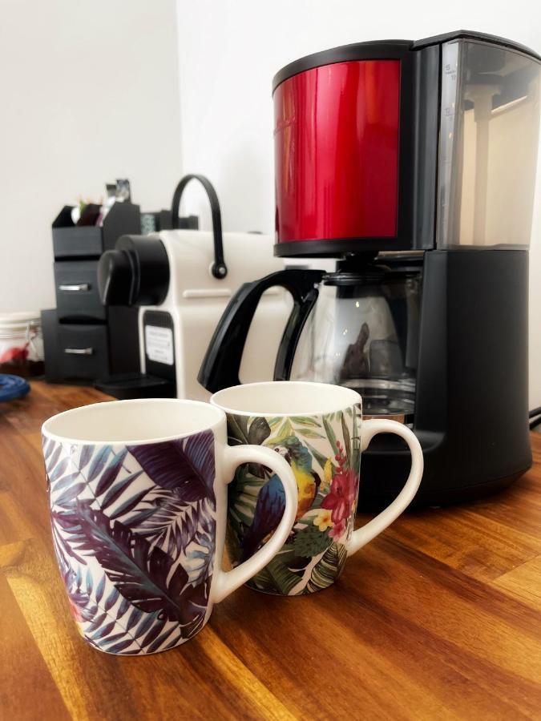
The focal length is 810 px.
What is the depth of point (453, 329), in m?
0.57
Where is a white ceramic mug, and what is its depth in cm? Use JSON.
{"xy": [147, 517], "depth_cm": 42.3}
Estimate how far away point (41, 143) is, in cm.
125.3
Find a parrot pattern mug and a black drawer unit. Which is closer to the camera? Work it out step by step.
Parrot pattern mug: at (316, 473), depth ≈ 46.8 cm
Black drawer unit: at (82, 308), depth ≈ 108.7 cm
Depths: 46.8 < 108.7
Closer: parrot pattern mug
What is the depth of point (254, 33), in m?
1.08
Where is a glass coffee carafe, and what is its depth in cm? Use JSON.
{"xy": [336, 332], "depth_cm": 63.9}
